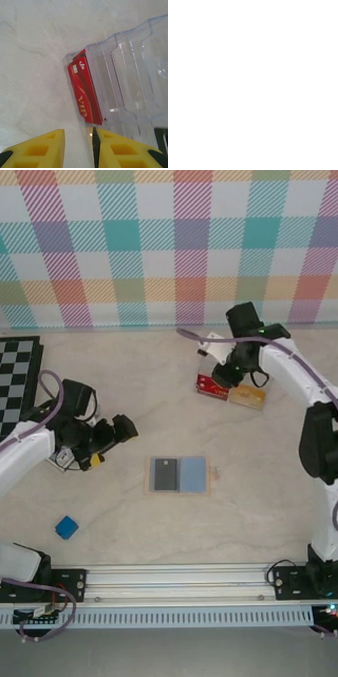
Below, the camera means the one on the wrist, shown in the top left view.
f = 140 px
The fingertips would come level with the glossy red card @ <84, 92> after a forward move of 0.087 metres.
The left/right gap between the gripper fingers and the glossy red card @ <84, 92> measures 0.007 metres to the right.
